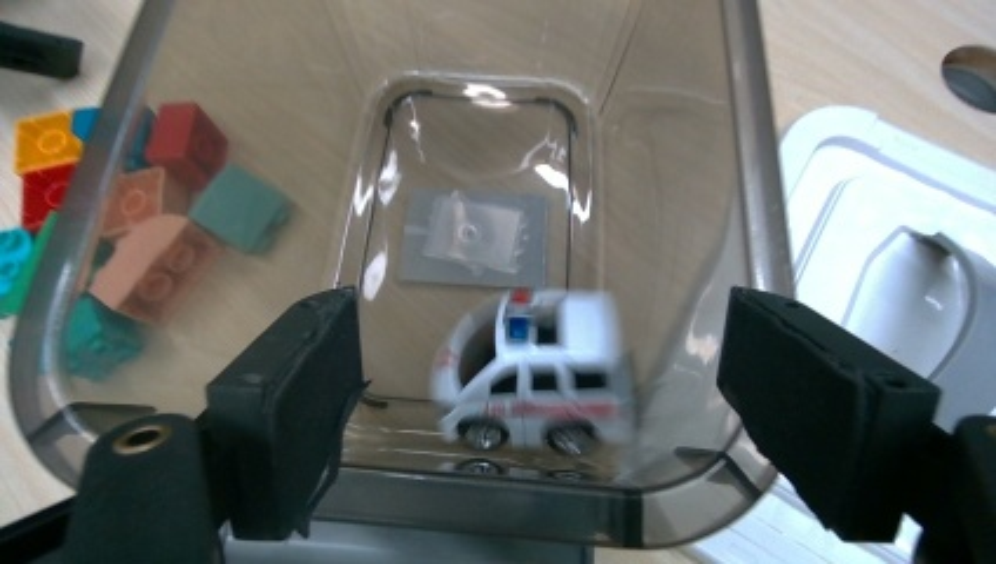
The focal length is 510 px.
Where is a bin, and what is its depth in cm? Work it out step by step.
Pixel: (752, 236)
Edges: (38, 273), (788, 273)
Span in the image = 788 - 38 = 750 px
Physical span ~ 16.7 cm
Distance from the camera = focal length * physical span / span in the image = 510 * 16.7 / 750 = 11.4 cm
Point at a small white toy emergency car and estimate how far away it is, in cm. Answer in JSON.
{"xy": [534, 372], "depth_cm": 22.7}
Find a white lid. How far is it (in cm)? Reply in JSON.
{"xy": [867, 222], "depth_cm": 25.3}
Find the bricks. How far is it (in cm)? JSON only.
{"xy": [151, 247], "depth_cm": 13.9}
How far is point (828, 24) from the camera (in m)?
0.31
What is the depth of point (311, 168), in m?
0.23
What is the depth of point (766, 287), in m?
0.11
